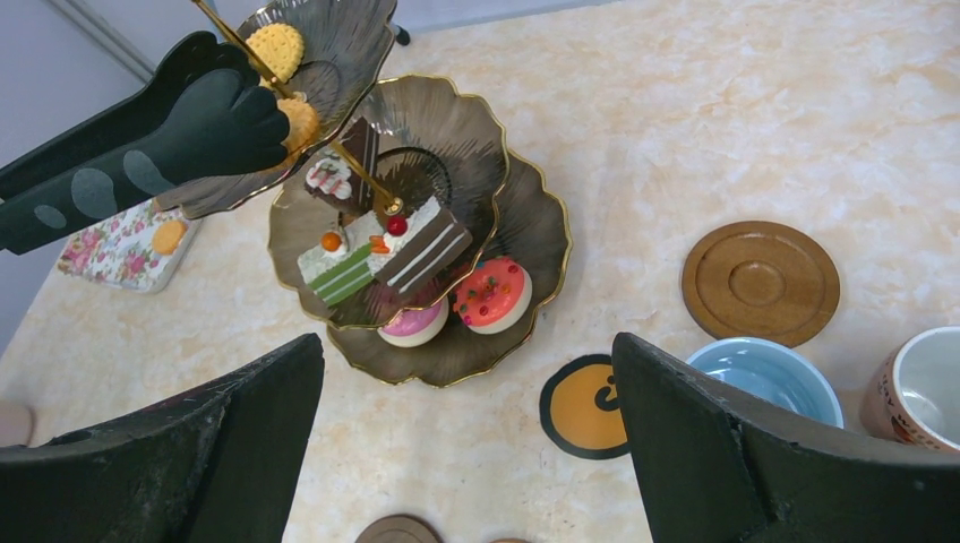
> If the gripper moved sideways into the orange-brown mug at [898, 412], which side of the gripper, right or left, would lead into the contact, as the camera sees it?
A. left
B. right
B
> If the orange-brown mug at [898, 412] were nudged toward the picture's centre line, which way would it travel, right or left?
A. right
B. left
B
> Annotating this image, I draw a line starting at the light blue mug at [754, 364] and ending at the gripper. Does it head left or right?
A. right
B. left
B
